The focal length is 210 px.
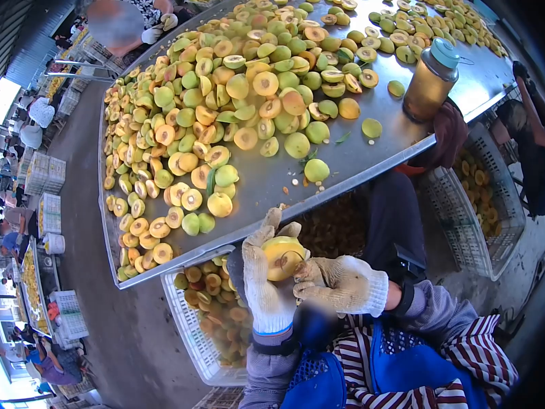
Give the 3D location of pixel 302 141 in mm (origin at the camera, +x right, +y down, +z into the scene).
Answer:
(72, -149, 476)

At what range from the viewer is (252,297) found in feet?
0.76

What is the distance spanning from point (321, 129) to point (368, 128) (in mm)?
120

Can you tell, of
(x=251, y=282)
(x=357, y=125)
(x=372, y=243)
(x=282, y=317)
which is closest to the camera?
(x=251, y=282)

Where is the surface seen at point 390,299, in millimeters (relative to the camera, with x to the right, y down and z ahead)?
(154, 119, 215)

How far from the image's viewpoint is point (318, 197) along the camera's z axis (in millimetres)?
427

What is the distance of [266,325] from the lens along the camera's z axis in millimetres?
245

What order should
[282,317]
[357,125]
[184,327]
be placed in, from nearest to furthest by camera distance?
[282,317], [357,125], [184,327]

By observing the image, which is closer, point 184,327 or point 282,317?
point 282,317

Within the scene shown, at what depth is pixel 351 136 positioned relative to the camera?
0.48 m

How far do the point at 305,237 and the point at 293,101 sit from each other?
47.2 centimetres

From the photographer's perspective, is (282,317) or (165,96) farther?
(165,96)

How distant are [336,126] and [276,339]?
1.585 feet

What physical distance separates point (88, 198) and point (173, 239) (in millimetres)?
1561

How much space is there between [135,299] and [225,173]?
1.18 m

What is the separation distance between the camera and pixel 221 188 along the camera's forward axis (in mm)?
510

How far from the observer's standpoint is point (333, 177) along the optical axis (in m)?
0.48

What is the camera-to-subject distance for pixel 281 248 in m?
0.24

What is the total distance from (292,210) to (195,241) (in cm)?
28.9

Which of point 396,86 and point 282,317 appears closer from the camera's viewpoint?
point 282,317

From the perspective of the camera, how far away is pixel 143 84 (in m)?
0.61

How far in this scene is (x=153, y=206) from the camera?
63.1 cm

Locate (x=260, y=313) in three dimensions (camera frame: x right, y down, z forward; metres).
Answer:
(-0.012, 0.138, 0.238)
